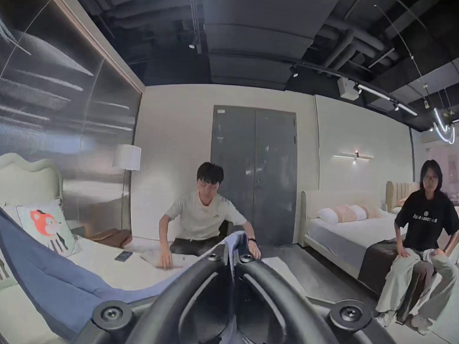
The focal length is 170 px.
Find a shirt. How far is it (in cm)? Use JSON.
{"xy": [200, 221], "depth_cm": 133.7}
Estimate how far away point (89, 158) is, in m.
1.498
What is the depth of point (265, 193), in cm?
268.1
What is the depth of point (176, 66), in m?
2.685
